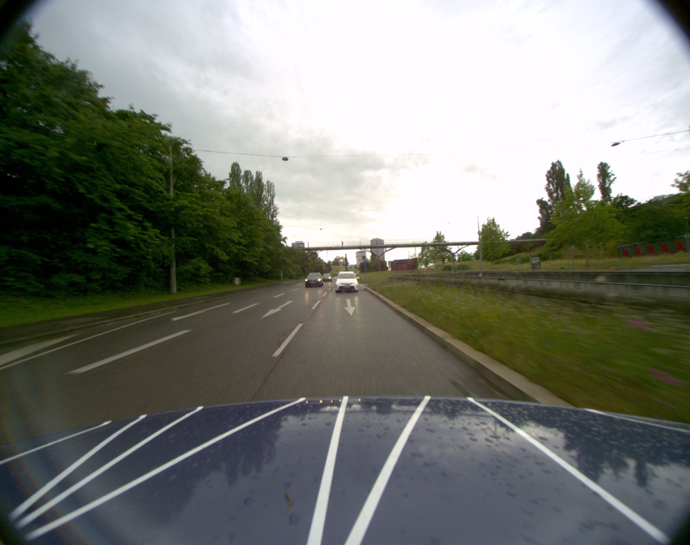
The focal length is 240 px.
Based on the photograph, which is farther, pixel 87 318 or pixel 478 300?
pixel 87 318

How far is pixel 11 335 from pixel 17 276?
6683mm

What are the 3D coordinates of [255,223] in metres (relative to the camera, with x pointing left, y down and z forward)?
(10.85, -6.24, 29.06)

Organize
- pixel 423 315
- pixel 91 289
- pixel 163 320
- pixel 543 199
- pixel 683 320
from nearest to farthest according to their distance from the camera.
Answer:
pixel 683 320 → pixel 423 315 → pixel 163 320 → pixel 91 289 → pixel 543 199

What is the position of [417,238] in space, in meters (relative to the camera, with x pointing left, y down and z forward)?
(-18.47, -9.63, 62.93)

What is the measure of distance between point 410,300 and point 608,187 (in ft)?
250

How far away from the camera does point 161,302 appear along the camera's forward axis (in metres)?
14.0

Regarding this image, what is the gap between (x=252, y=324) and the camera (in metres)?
8.21

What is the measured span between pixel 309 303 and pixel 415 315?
6762 mm

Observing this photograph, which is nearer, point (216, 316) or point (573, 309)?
point (573, 309)

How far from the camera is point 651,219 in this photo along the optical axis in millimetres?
42527

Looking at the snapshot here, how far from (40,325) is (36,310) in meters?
3.57

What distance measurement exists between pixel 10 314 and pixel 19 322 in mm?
1713

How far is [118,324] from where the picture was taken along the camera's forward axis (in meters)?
8.43

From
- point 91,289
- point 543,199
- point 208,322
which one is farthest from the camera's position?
point 543,199

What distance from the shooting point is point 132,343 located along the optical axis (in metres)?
6.24

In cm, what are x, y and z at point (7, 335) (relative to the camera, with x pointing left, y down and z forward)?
(963, 171, 688)

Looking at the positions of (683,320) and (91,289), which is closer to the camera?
(683,320)

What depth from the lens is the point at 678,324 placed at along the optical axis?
3384 millimetres

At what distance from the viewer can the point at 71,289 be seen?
40.5 feet

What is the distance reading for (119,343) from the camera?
20.6ft

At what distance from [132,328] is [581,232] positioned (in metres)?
43.6

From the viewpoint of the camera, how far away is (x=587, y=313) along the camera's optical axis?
16.6ft
